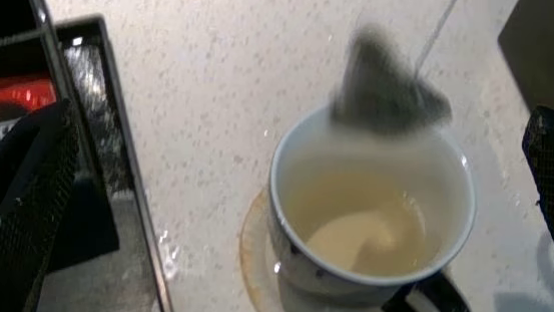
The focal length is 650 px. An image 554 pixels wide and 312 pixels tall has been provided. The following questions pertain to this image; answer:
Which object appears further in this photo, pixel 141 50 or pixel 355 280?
pixel 141 50

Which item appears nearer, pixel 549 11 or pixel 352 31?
pixel 549 11

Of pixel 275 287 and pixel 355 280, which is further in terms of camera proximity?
pixel 275 287

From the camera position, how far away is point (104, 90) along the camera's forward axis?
1.330 feet

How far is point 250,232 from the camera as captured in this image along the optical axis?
1.232 feet

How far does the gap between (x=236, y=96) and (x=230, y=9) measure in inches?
2.76

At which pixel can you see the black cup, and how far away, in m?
(373,221), 0.322 m

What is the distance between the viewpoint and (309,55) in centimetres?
43.6

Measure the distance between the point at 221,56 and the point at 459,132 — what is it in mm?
161

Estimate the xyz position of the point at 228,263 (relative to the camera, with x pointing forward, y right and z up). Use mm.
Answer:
(369, -28, -61)

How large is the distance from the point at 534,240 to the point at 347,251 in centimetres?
13.7

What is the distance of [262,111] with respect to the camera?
0.42 m

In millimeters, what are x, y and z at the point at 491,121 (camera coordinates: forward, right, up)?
(420, 137, 22)

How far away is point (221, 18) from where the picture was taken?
0.45 meters

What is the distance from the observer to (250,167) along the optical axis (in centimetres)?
39.8

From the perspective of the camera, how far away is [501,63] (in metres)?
0.44

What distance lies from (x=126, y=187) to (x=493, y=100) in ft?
0.79

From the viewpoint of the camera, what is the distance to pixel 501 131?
16.43 inches

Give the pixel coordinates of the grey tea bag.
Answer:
(387, 89)
